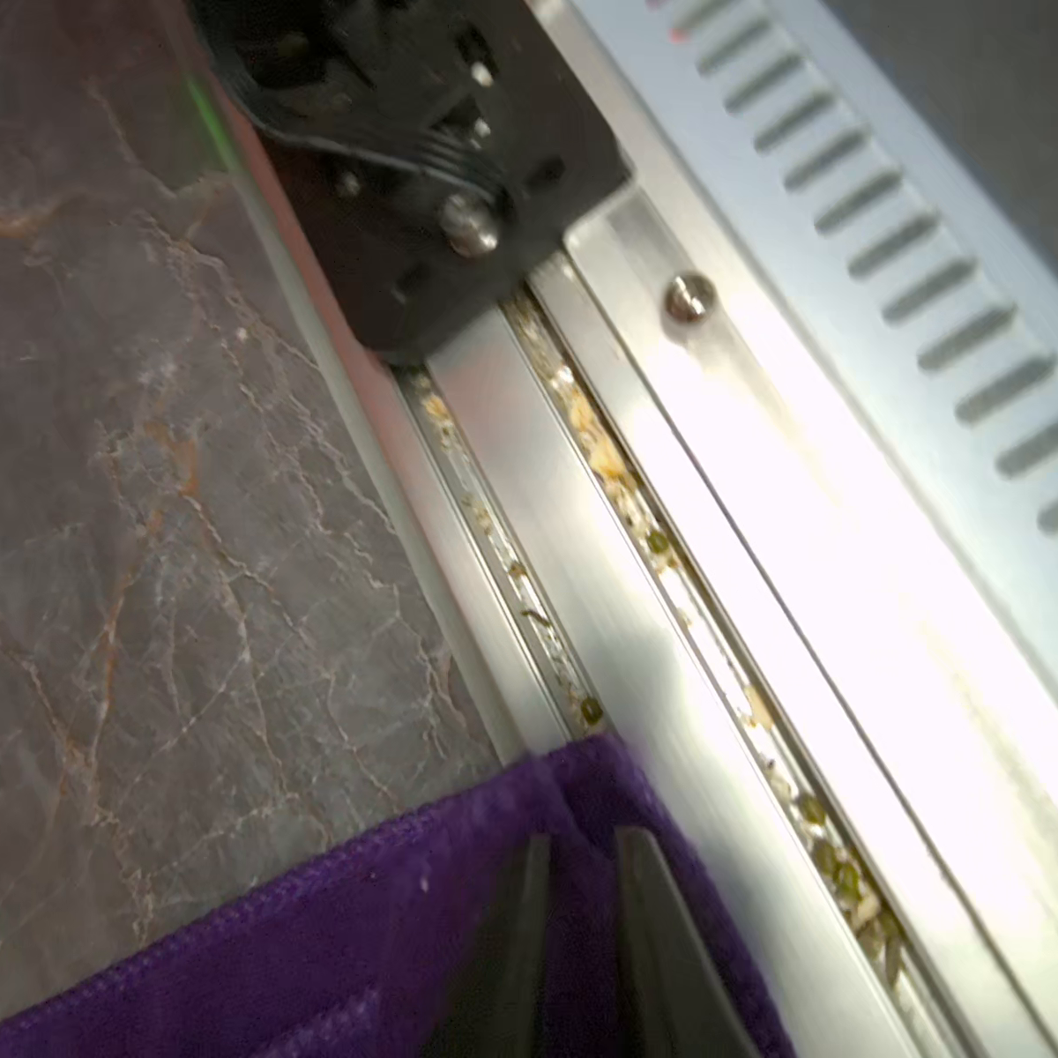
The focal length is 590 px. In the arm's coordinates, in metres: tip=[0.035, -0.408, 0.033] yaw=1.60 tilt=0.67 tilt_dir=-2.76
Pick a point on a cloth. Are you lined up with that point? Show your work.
Cloth: at (315, 967)
Going straight down, the gripper lands at: (611, 820)
Gap right in the image ≈ -0.065 m
Gap up in the image ≈ -0.032 m
Image right, in the arm's axes = (cos(yaw), sin(yaw)) = (cos(1.60), sin(1.60)) = (-0.029, 1.000)
Image up, in the arm's axes = (-sin(yaw), cos(yaw)) = (-1.000, -0.029)
Move = gap right × image right + gap up × image up = -0.065 × (-0.029, 1.000) + (-0.032) × (-1.000, -0.029) = (0.034, -0.064) m
New position = tip + move = (0.035, -0.408) + (0.034, -0.064) = (0.069, -0.472) m
Length of the move = √(0.034² + (-0.064)²) = 0.072 m
Lined up (within 0.02 m)? 0.072 ≥ 0.02, so no
